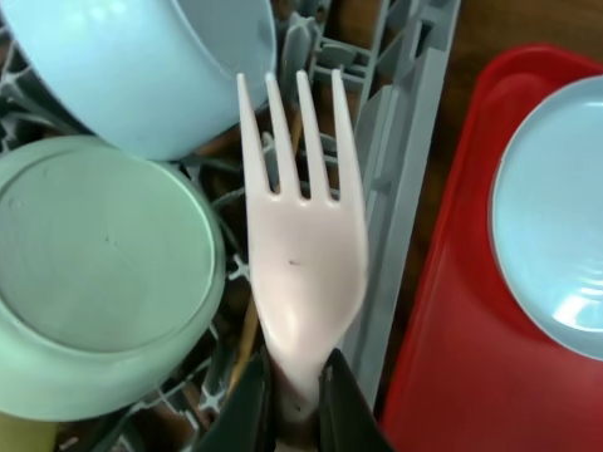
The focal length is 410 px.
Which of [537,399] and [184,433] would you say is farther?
[537,399]

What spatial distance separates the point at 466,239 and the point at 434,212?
2.8 centimetres

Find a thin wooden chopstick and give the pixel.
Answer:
(240,354)

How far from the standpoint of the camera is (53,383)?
0.431ft

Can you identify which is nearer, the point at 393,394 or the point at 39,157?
the point at 39,157

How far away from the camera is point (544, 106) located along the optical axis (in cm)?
27.2

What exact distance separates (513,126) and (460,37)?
71 mm

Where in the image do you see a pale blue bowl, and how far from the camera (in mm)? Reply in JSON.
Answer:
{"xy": [150, 63], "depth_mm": 133}

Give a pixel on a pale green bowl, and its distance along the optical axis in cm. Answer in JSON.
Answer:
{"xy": [74, 271], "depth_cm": 13.9}

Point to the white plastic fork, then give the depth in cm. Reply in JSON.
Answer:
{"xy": [300, 239], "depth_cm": 9.0}

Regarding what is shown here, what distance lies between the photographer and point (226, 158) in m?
0.243

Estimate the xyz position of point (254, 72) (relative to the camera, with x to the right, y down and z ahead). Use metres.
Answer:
(-0.020, -0.065, 0.173)

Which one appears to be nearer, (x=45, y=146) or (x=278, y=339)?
(x=278, y=339)

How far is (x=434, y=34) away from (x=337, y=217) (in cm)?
13.0

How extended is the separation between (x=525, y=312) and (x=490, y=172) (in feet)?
0.307

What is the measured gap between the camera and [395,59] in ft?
0.751

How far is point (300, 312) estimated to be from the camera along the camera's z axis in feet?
0.289

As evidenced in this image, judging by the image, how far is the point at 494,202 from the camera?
0.267 meters

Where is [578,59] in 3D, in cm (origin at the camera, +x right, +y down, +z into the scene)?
(18.5, -11.1, 27.0)

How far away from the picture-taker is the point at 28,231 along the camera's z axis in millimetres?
135

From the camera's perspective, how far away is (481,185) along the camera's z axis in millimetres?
273
